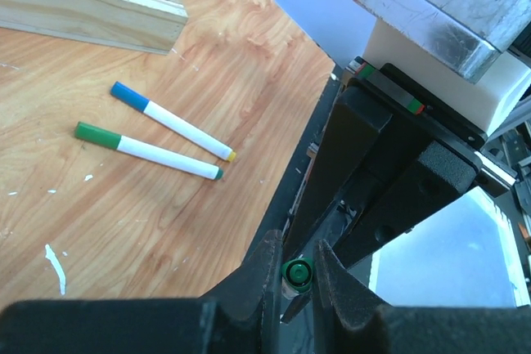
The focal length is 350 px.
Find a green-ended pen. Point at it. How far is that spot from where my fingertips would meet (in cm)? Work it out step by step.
Where the fingertips would meet: pixel (299, 243), depth ≈ 14.9 cm
Green-ended pen: pixel (96, 135), depth ≈ 26.9 cm
Ahead = object depth − fingertip depth = 26.9 − 14.9 = 12.0 cm
Right of the fingertips ≈ -15.6 cm
Down from the fingertips ≈ -6.8 cm
Distance = √(ahead² + right² + down²) = √(12.0² + (-15.6)² + (-6.8)²) = 20.8 cm
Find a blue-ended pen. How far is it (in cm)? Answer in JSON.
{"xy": [137, 101], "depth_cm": 30.8}
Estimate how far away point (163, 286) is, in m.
0.258
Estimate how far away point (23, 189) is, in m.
0.227
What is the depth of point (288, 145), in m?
0.438
